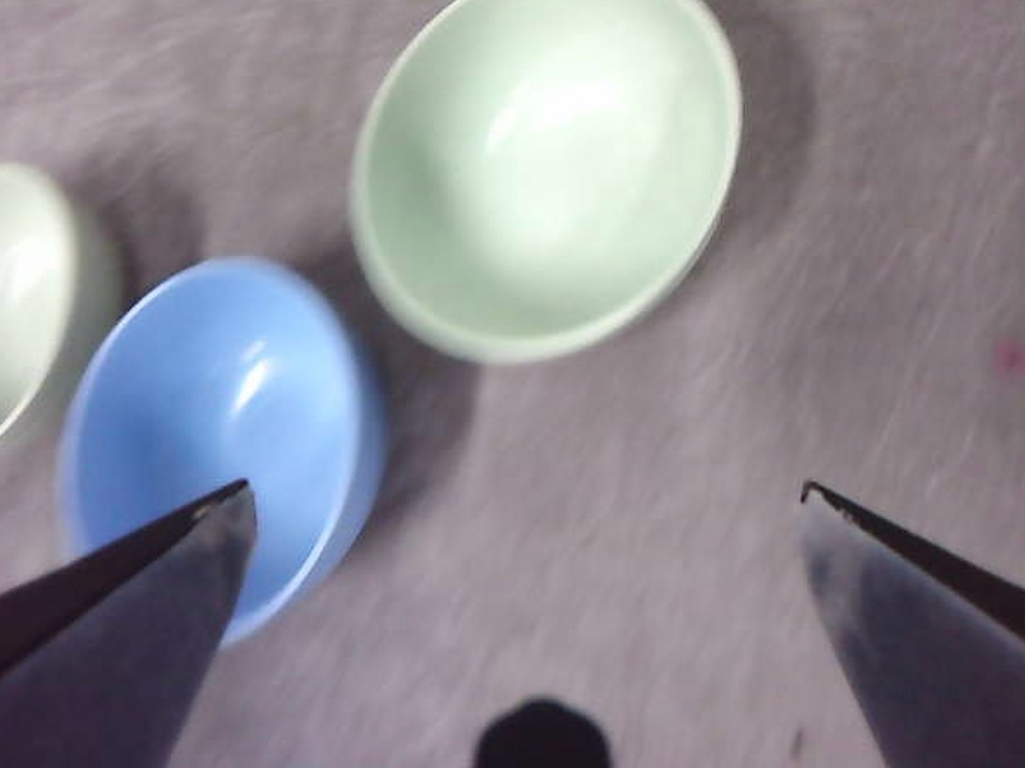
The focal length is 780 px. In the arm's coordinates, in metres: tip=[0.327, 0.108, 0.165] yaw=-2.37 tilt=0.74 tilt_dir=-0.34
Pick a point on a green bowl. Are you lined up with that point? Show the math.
Green bowl: pixel (548, 140)
Where the gripper would land if lowered vertically: (690, 539)
Gap right in the picture ≈ -0.047 m
Gap up in the picture ≈ 0.158 m
Picture right, in the arm's axes = (cos(yaw), sin(yaw)) = (cos(-2.37), sin(-2.37)) = (-0.717, -0.697)
Picture up, in the arm's axes = (-sin(yaw), cos(yaw)) = (0.697, -0.717)
Move = gap right × picture right + gap up × picture up = -0.047 × (-0.717, -0.697) + 0.158 × (0.697, -0.717) = (0.144, -0.081) m
Goal = tip + move = (0.327, 0.108) + (0.144, -0.081) = (0.471, 0.027) m
Length of the move = √(0.144² + (-0.081)²) = 0.165 m
Lined up (within 0.02 m)? 0.165 ≥ 0.02, so no
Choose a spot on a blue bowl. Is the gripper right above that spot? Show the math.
Blue bowl: pixel (230, 377)
Where the gripper would land if lowered vertically: (690, 539)
Gap right in the picture ≈ -0.198 m
Gap up in the picture ≈ 0.069 m
Picture right, in the arm's axes = (cos(yaw), sin(yaw)) = (cos(-2.37), sin(-2.37)) = (-0.717, -0.697)
Picture up, in the arm's axes = (-sin(yaw), cos(yaw)) = (0.697, -0.717)
Move = gap right × picture right + gap up × picture up = -0.198 × (-0.717, -0.697) + 0.069 × (0.697, -0.717) = (0.190, 0.089) m
Goal = tip + move = (0.327, 0.108) + (0.190, 0.089) = (0.517, 0.197) m
Length of the move = √(0.190² + 0.089²) = 0.210 m
Lined up (within 0.02 m)? 0.210 ≥ 0.02, so no
